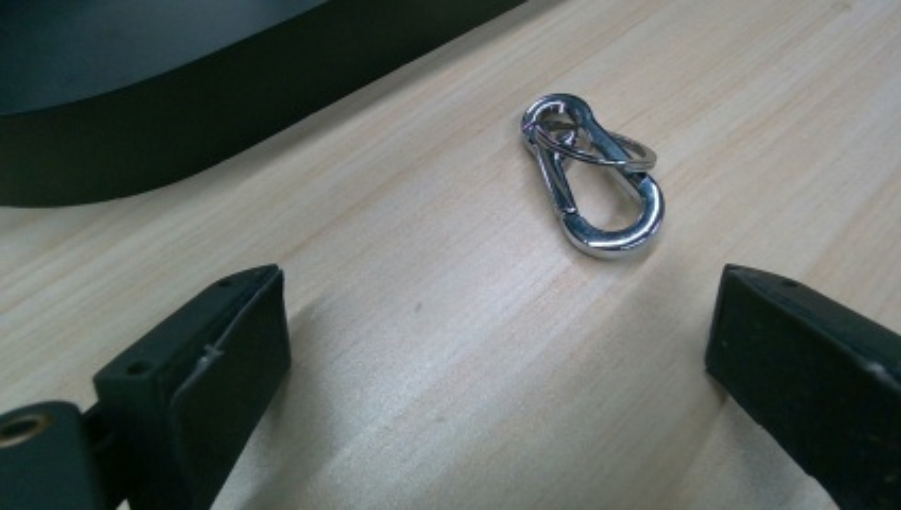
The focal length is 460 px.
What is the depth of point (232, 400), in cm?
6.8
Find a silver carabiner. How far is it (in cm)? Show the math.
Pixel: (557, 120)
Edge pixels: (551, 190), (646, 148)
Size in the image = √((646 - 551)² + (190 - 148)²) = 104 px
True size ≈ 2.7 cm
Distance = focal length × true size / size in the image = 460 × 2.7 / 104 = 11.9 cm
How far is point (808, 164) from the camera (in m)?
0.124
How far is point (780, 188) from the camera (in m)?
0.121
